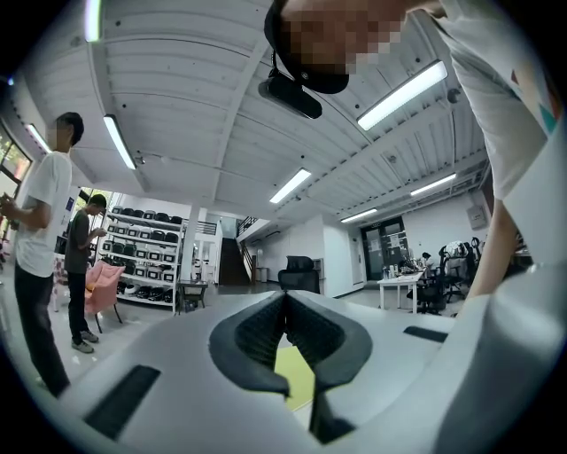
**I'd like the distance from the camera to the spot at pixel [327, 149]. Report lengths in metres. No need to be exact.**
1.92

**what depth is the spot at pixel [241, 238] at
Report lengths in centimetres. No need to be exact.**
536

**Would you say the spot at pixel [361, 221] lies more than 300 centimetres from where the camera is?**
Yep

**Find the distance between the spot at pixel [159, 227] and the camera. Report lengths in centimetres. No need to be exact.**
243

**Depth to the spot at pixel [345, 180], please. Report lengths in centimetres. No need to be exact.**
270

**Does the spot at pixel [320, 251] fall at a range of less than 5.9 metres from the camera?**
Yep

